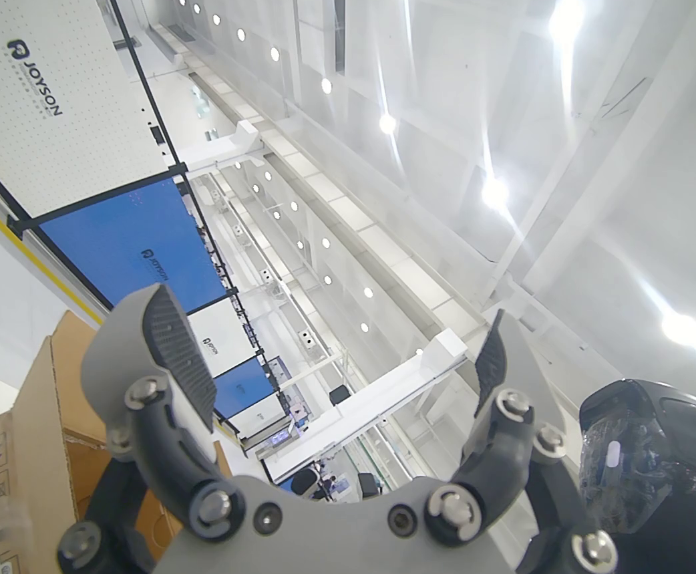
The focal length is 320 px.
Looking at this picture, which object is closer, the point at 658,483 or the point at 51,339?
the point at 51,339

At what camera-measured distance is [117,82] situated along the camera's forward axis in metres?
1.684

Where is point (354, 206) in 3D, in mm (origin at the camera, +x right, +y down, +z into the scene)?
(144, -1747, 7011)

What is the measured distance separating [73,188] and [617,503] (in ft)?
8.877

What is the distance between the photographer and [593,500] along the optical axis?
0.389m

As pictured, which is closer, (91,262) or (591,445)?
(591,445)

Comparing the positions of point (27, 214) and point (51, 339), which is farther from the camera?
point (27, 214)

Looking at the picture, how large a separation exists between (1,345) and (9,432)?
167.6 cm

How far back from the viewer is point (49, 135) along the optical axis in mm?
1652

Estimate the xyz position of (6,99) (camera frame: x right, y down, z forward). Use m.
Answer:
(-1.757, -0.968, 1.445)

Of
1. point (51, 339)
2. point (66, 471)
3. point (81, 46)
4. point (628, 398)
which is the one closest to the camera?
point (66, 471)

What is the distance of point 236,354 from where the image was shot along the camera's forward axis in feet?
12.978

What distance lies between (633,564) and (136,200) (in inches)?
107.19

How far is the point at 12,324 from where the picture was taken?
1.467m

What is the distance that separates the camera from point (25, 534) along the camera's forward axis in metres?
0.216

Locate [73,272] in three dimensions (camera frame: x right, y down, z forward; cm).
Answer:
(-203.2, -11.2, 220.0)

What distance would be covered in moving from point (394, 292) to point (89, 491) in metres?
6.167

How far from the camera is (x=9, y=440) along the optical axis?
264 mm

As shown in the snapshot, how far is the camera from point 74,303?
7.114 feet

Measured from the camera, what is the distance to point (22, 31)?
52.14 inches

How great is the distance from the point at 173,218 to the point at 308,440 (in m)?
4.791

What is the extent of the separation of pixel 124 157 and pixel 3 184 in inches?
26.69

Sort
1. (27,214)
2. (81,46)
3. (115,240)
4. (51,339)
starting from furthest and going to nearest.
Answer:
(115,240)
(27,214)
(81,46)
(51,339)
